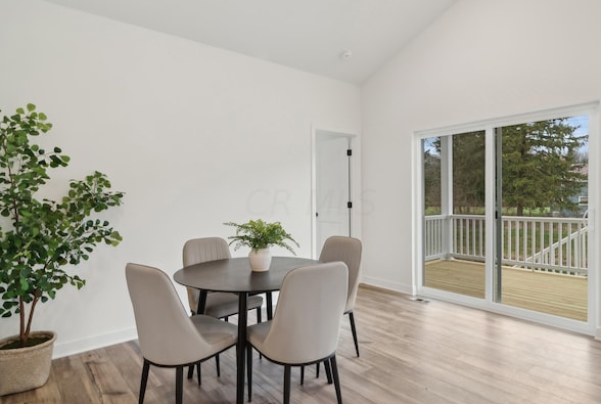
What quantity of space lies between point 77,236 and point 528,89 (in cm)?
393

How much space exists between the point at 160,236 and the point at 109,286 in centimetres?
56

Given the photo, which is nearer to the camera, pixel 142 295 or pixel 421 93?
pixel 142 295

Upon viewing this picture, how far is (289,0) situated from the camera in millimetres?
3308

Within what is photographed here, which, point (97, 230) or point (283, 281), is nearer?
point (283, 281)

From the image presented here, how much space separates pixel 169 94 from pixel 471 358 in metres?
3.28

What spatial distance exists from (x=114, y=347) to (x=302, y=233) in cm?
216

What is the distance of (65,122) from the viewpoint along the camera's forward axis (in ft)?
9.30

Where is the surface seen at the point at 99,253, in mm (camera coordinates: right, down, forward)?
(-1605, 409, 2989)

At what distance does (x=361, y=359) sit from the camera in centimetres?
269

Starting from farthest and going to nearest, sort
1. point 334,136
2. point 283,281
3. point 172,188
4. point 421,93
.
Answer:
point 334,136 > point 421,93 > point 172,188 > point 283,281

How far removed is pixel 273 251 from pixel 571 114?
3.12 meters

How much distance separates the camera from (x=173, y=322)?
1776mm

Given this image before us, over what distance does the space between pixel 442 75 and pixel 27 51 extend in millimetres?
3743

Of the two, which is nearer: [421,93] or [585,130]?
[585,130]

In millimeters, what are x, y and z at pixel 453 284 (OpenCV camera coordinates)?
(1731, 938, 4114)

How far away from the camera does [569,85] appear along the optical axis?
304 cm

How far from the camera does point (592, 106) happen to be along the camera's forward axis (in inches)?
117

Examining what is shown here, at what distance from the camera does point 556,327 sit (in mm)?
3204

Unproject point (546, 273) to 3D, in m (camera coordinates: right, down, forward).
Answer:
(2.48, 0.72, 3.63)

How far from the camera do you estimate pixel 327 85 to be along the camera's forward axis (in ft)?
14.9

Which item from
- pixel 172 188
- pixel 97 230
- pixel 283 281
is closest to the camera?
pixel 283 281

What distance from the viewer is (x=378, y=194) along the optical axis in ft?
15.4
